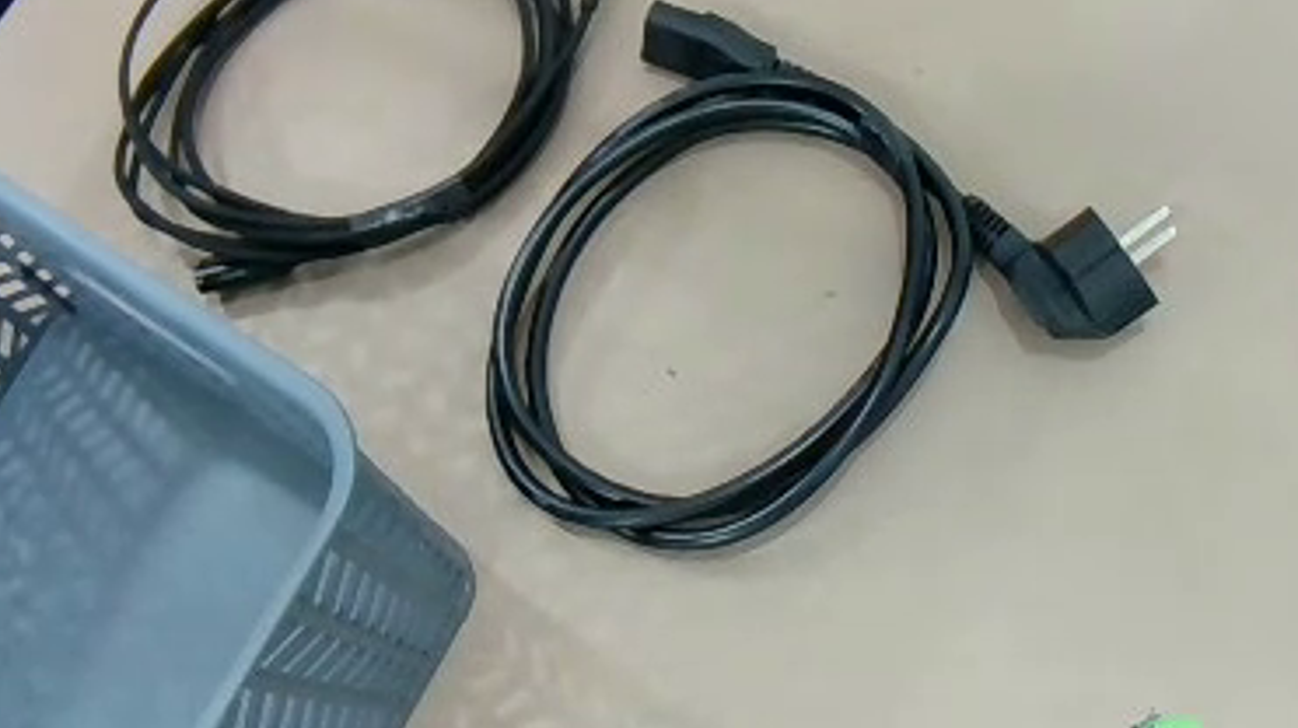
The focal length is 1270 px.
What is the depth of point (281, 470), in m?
0.393
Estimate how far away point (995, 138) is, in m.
0.416
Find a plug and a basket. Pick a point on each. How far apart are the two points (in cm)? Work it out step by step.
Plug: at (1075, 281), depth ≈ 37.0 cm
Basket: at (134, 607), depth ≈ 38.3 cm
Difference across the image ≈ 32.2 cm
Depth difference = 38.3 − 37.0 = 1.3 cm
Straight-line distance = √(difference across the image² + depth difference²) = √(32.2² + 1.3²) = 32.2 cm
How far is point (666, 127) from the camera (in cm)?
41.0
